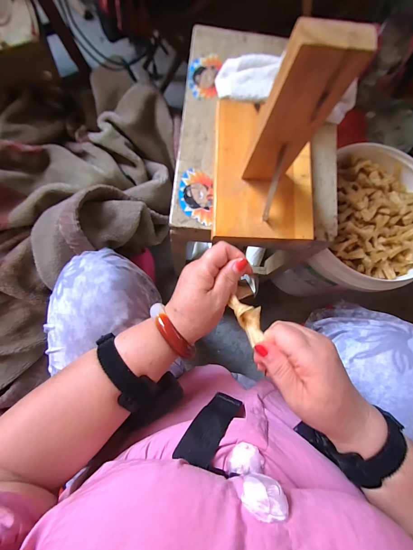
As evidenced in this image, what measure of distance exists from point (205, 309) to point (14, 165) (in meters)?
0.64

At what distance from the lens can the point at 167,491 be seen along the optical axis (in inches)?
6.98

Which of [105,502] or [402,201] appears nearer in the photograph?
[105,502]

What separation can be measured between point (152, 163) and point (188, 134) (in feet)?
1.32

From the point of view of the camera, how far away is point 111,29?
61.1 centimetres

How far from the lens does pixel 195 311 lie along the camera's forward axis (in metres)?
0.27

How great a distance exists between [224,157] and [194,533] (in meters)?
0.39

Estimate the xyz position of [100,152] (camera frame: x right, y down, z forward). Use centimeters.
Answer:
(-27.4, -31.5, 67.9)

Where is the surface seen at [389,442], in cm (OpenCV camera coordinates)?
(16.1, 14.8, 23.2)

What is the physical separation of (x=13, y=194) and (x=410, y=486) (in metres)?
0.79

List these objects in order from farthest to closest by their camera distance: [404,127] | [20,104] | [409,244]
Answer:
[404,127] → [20,104] → [409,244]

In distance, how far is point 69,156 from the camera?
66.0 cm

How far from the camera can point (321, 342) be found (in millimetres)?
237

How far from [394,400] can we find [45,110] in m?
0.97

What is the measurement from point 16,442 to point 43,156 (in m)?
0.68

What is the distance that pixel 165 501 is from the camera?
0.17 metres

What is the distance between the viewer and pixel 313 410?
0.22m

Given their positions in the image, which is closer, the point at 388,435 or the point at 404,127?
the point at 388,435

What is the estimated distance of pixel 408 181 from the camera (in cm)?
56.5

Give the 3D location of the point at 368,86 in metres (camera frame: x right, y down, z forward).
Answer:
(0.438, -0.512, 0.714)

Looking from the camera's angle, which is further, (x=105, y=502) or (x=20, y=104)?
(x=20, y=104)

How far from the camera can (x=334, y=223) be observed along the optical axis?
39.7 cm

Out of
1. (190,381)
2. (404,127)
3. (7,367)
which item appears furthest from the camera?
(404,127)
